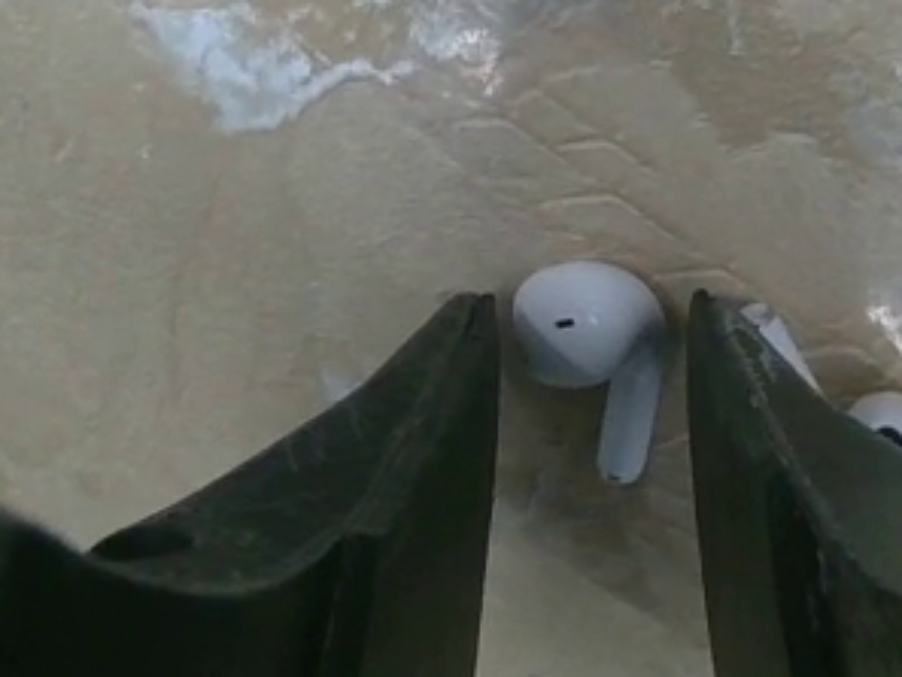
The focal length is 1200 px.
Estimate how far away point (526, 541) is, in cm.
16.5
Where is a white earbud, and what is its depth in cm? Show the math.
Location: (587, 317)
Opposite edges: (546, 268), (654, 423)
Size in pixels = sqrt((654 - 546)^2 + (423 - 268)^2) = 189 px
Real size: about 2.5 cm
Distance from the camera = focal length * real size / size in pixels = 1200 * 2.5 / 189 = 15.9 cm
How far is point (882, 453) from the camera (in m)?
0.092
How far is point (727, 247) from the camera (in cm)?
14.9
